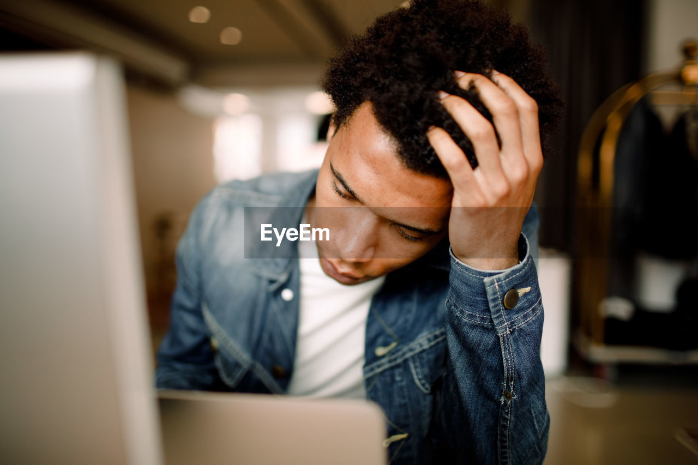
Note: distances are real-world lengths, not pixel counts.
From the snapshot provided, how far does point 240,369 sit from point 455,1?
620mm

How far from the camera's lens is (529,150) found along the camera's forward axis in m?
0.36

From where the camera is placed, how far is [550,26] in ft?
5.46

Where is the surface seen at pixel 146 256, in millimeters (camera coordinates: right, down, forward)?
(-323, 38, 610)

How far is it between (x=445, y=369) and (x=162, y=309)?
1.77 ft

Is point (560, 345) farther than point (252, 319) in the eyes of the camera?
Yes

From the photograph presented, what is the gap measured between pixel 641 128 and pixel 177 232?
1963 millimetres

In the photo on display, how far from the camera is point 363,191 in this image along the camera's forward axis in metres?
0.43

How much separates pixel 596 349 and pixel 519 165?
168 centimetres

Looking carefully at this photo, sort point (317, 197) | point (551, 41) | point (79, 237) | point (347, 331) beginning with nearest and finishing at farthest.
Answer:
point (79, 237)
point (317, 197)
point (347, 331)
point (551, 41)

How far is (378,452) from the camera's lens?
1.07 ft

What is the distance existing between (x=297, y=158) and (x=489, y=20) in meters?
2.99

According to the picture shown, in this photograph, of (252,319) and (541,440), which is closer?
(541,440)

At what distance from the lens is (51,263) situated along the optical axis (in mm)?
218

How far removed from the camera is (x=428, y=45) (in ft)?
1.24

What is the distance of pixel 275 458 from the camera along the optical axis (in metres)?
0.36

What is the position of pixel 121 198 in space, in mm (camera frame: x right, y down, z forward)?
(-126, -19, 210)

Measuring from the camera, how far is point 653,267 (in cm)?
199

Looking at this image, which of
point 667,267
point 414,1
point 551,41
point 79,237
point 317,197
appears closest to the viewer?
point 79,237

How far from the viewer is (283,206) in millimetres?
590

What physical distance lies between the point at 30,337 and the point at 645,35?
2565 mm

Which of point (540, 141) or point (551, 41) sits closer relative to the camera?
point (540, 141)

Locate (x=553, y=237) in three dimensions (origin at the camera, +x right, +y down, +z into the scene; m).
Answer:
(0.98, 0.02, 1.83)
